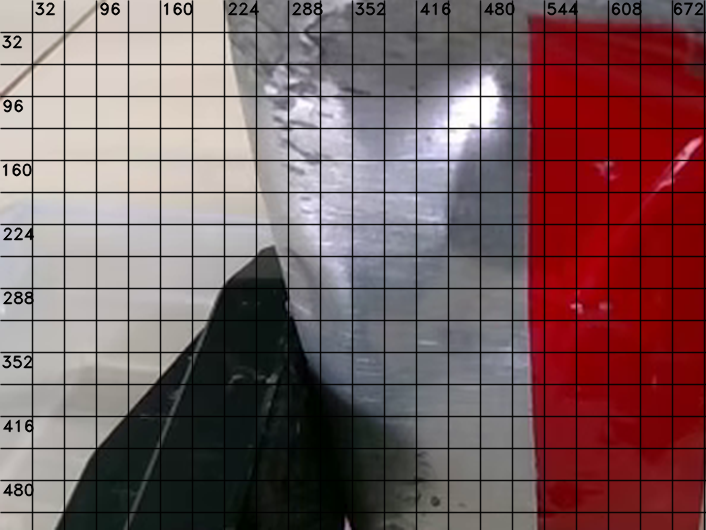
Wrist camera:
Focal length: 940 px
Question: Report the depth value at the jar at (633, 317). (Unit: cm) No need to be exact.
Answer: 6 centimetres

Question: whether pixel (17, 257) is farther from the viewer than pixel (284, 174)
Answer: yes

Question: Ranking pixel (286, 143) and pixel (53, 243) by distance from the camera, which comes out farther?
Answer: pixel (53, 243)

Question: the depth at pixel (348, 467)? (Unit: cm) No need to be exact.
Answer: 8 centimetres

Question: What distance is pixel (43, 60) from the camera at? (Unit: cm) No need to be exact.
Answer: 38 centimetres

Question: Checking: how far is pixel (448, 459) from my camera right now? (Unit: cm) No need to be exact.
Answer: 7 centimetres

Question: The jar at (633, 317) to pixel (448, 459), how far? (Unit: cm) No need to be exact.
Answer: 2 centimetres

